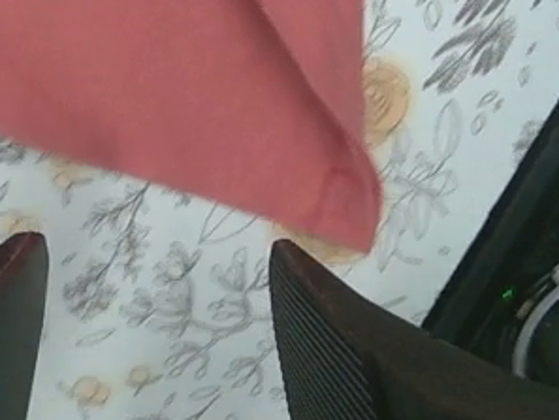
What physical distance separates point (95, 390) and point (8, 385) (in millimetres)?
159

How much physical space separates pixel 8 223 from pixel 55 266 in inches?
0.87

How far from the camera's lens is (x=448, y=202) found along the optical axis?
271 millimetres

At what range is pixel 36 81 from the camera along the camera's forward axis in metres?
0.22

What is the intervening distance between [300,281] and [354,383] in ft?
0.11

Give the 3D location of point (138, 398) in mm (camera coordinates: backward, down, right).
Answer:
(-273, 70, -52)

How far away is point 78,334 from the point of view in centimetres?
25.7

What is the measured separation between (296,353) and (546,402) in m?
0.05

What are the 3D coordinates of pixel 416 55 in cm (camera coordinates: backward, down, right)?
(-24.7, -5.0, 4.4)

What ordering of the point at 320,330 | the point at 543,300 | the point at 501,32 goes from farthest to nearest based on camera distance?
the point at 543,300, the point at 501,32, the point at 320,330

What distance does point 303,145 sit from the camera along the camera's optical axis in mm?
250

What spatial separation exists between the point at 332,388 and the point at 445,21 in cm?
17.6

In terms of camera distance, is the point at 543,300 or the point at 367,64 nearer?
the point at 367,64

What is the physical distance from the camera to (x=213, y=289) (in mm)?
263

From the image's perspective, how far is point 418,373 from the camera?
0.08 m

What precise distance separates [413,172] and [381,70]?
0.127 ft

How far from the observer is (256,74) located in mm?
237

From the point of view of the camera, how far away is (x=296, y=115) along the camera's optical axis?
245 mm

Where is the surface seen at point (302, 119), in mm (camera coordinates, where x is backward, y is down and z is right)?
(-246, -30, 7)

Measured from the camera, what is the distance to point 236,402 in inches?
11.16

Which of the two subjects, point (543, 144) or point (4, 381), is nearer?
point (4, 381)

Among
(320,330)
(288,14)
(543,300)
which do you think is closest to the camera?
(320,330)
